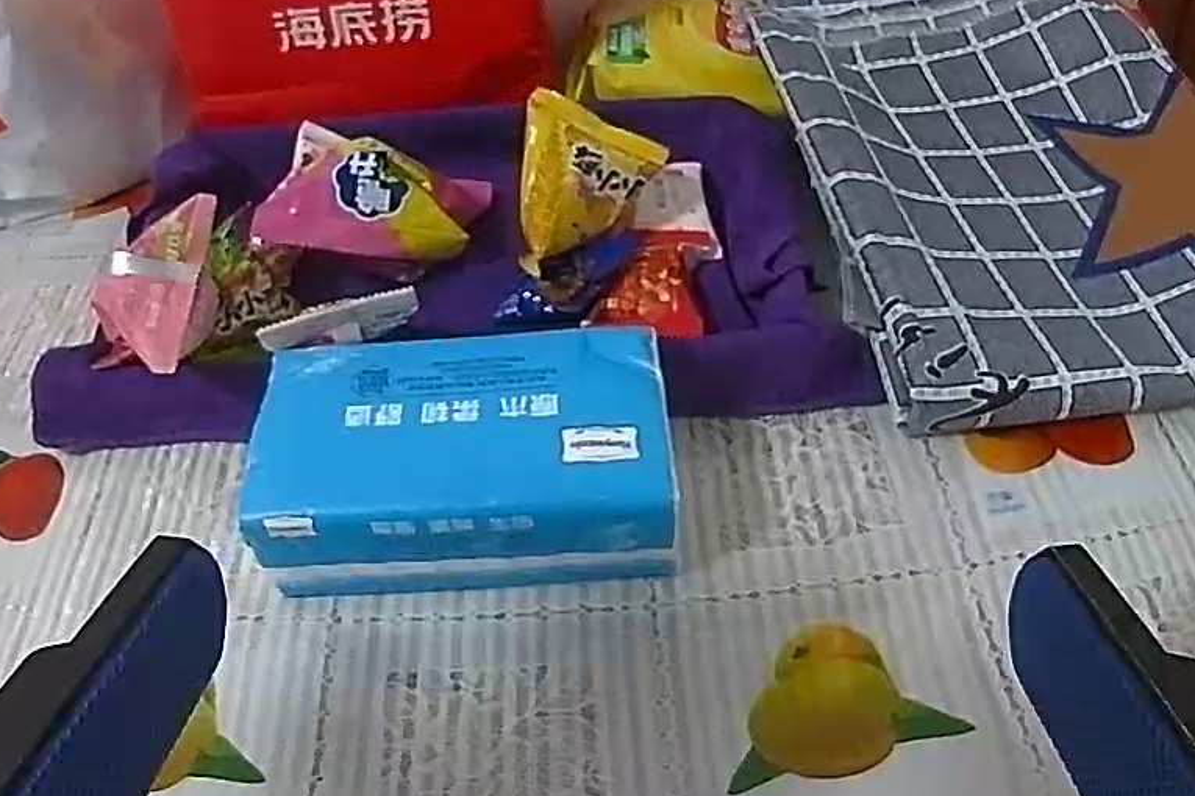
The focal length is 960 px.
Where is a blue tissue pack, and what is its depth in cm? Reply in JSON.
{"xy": [474, 458], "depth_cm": 32.5}
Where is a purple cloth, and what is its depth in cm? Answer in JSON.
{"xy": [777, 351], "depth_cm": 39.8}
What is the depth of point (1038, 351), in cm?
38.9
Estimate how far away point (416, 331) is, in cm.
45.2
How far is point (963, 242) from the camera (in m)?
0.448
